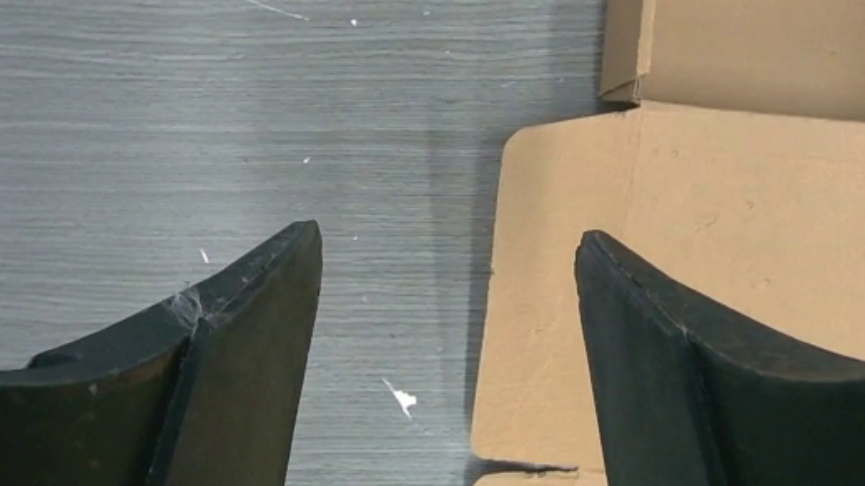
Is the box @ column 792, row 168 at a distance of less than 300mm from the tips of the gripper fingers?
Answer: yep
